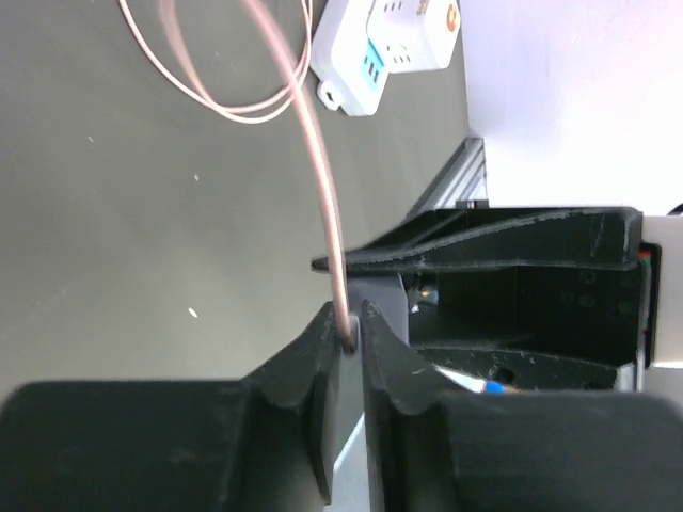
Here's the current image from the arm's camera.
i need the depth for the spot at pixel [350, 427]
48.0 cm.
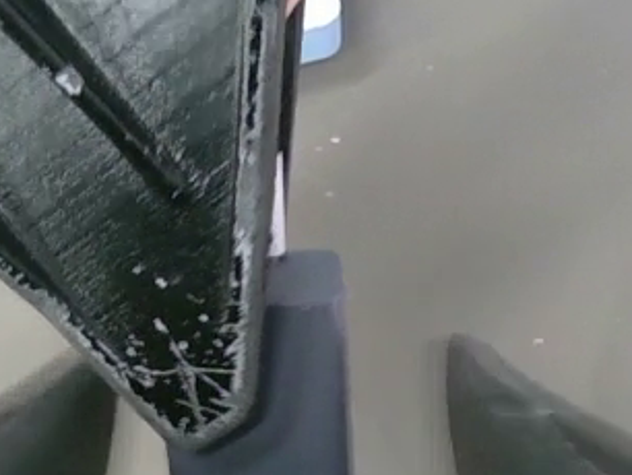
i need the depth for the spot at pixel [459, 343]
26.9 cm.
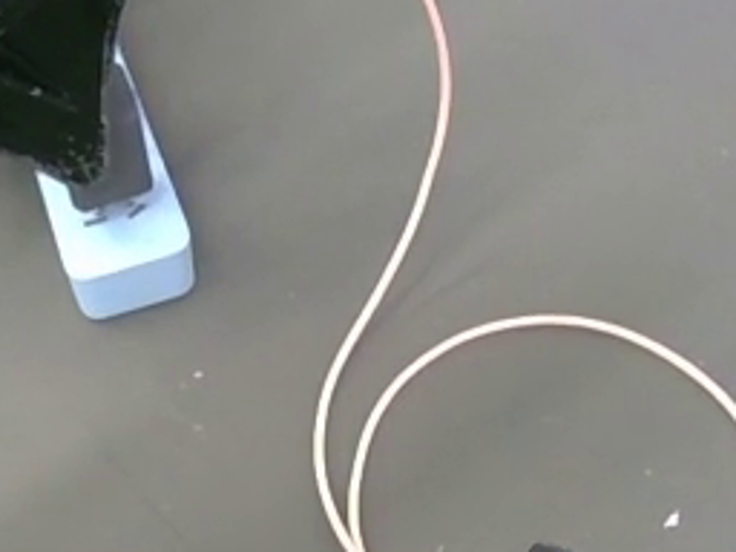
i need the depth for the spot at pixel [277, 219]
42.0 cm.
